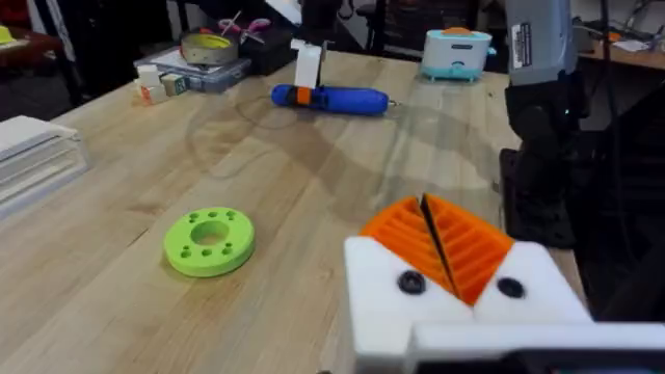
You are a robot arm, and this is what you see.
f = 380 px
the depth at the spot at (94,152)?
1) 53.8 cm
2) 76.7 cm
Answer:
1)
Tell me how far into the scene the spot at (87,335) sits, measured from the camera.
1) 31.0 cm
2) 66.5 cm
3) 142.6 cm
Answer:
1)
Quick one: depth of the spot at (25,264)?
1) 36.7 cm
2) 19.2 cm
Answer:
1)
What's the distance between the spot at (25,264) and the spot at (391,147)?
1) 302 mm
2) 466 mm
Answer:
2)
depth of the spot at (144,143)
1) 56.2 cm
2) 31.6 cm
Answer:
1)
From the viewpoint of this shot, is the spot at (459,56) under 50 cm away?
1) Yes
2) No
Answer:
2)
